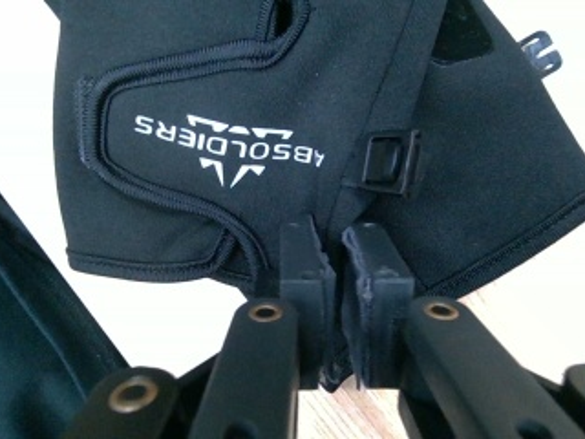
The breadth of the small buckle located at (392, 156) is about 1cm.
Seen from the camera, the small buckle located at (392, 156) lies at a depth of 8cm.
